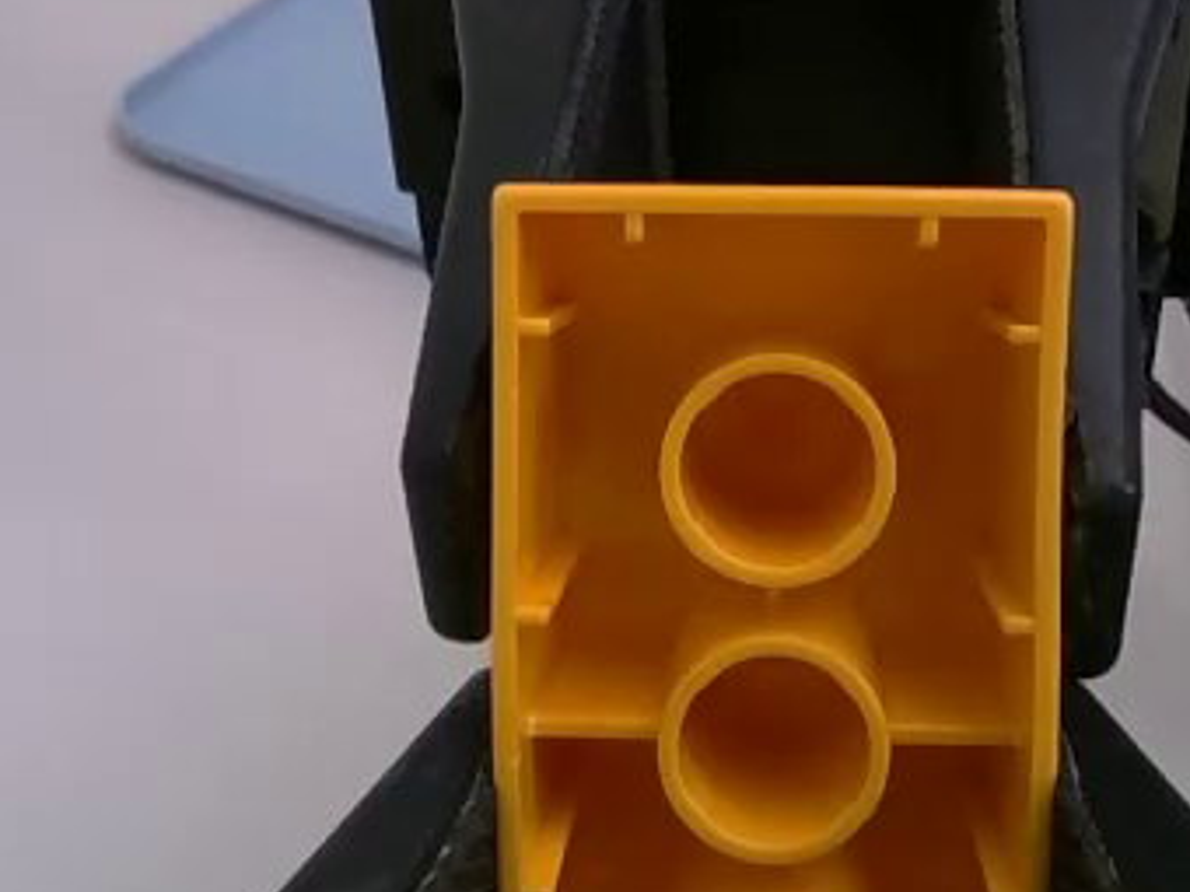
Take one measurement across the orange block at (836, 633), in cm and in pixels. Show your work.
True size ~ 3.0 cm
Edge pixels: (495, 633), (1058, 633)
Size in pixels = 1058 - 495 = 563 px
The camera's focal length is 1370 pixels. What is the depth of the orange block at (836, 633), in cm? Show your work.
Depth = focal length * true size / size in pixels = 1370 * 3.0 / 563 = 7.3 cm
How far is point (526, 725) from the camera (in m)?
0.078
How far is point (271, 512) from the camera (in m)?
0.428
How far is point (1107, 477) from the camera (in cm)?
8.1
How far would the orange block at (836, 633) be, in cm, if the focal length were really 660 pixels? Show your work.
Depth = focal length * true size / size in pixels = 660 * 3.0 / 563 = 3.5 cm
